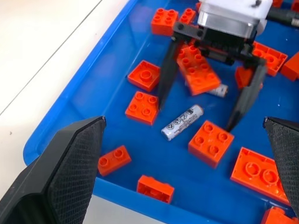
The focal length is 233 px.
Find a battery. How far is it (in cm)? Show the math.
Pixel: (181, 122)
Edges: (165, 135), (201, 107)
Span in pixels = √((201 − 165)² + (135 − 107)²) = 46 px
Physical span ≈ 4.5 cm
Distance from the camera = focal length × physical span ÷ span in pixels = 233 × 4.5 ÷ 46 = 22.8 cm
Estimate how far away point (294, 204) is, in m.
0.080
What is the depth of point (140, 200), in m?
0.147
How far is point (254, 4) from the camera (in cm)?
15.1
